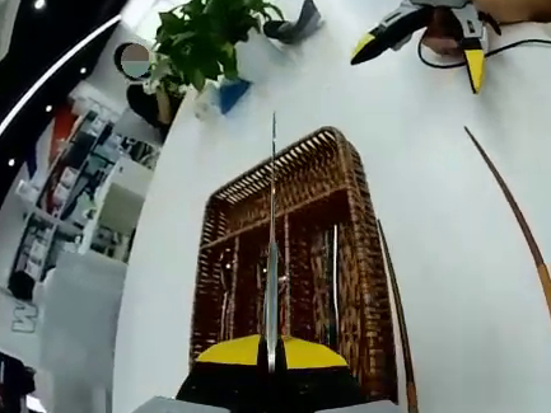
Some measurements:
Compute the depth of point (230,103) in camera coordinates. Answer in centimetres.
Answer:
71.3 cm
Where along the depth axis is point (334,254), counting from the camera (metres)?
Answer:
0.283 m
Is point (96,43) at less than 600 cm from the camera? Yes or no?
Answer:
yes
